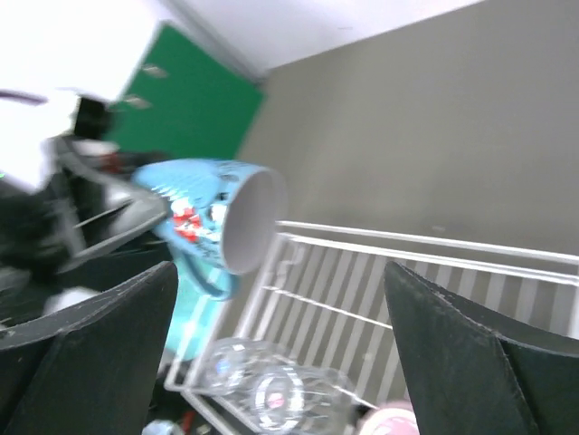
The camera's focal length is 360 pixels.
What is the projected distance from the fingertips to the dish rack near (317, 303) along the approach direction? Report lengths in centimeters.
16.5
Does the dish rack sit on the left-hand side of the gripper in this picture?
No
